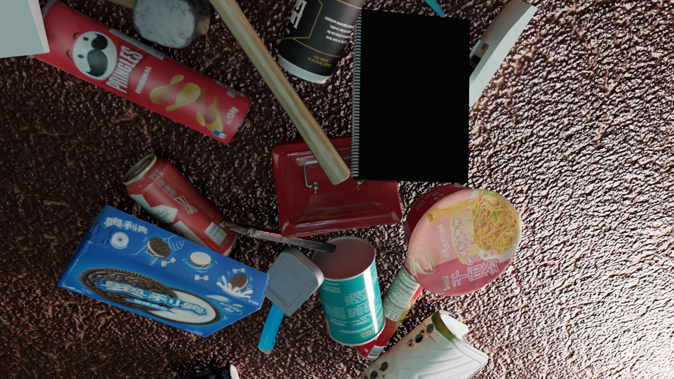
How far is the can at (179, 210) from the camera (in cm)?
66.6
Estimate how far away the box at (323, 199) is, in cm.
66.8
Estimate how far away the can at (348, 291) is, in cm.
76.6
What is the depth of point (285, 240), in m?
0.678
